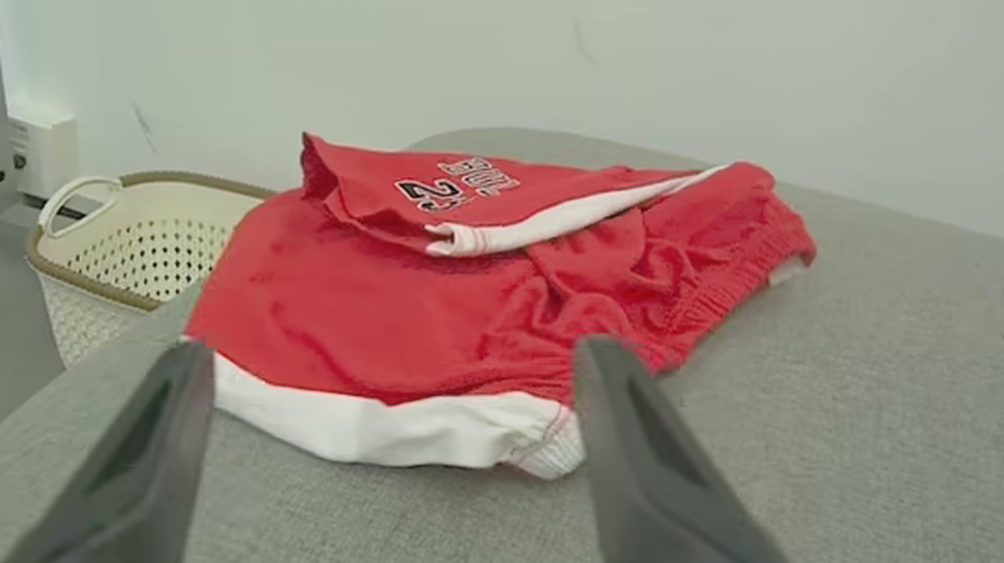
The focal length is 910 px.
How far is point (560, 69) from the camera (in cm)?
72.6
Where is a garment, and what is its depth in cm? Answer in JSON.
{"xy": [412, 287], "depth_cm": 33.8}
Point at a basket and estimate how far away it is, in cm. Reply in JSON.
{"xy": [149, 263], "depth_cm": 90.6}
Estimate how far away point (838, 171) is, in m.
0.66
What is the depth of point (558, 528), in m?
0.26
